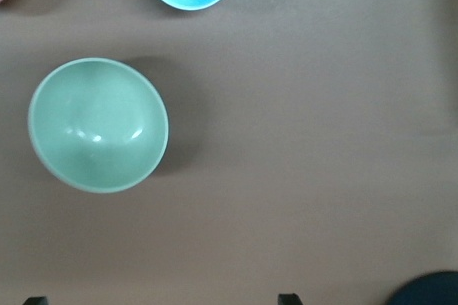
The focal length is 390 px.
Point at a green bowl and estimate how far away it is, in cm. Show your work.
Position in the image: (98, 117)
Opposite edges: (28, 125), (168, 125)
Size in pixels = 168 - 28 = 140 px
True size ≈ 13.7 cm
Distance = focal length · true size / size in pixels = 390 · 13.7 / 140 = 38.2 cm
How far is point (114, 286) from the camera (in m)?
0.501
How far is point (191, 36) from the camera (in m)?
0.397
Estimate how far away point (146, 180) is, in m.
0.453
